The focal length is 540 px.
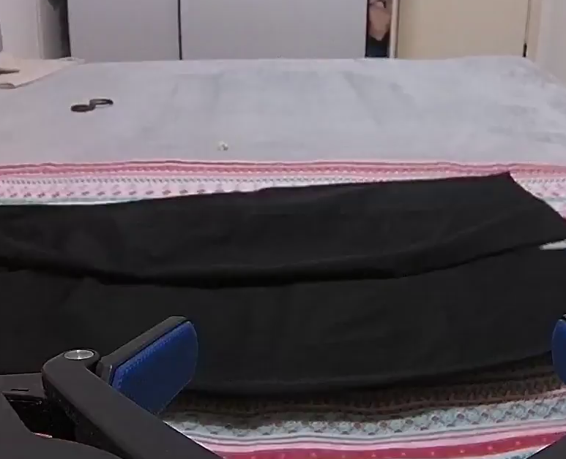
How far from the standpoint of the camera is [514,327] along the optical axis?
494mm

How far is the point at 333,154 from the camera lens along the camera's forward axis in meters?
0.946

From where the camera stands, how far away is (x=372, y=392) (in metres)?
0.427

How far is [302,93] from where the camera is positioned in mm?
1328

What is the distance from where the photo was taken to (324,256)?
0.631 m

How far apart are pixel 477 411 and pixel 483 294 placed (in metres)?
0.182

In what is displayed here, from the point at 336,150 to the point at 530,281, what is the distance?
478 mm

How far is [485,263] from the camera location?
23.95 inches

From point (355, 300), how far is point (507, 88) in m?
1.039

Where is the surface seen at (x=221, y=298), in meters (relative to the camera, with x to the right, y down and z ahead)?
(-0.063, 0.070, 0.551)

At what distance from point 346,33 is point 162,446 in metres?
2.503

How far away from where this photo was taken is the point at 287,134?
1051 mm

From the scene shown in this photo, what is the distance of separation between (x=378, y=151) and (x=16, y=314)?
666 millimetres

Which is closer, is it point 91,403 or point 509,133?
point 91,403

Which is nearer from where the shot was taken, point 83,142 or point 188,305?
point 188,305

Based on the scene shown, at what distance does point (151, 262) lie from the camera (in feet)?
2.093

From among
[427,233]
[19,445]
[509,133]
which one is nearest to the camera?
[19,445]

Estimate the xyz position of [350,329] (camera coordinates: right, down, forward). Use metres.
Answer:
(0.061, 0.094, 0.501)

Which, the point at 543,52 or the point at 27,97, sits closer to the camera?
the point at 27,97

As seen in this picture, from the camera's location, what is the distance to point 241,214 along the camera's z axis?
737mm

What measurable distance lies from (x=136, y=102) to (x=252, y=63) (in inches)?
19.25

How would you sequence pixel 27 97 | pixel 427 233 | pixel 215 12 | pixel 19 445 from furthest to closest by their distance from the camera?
pixel 215 12 > pixel 27 97 > pixel 427 233 > pixel 19 445

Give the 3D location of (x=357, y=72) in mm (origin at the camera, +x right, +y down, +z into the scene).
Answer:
(208, -449, 1517)
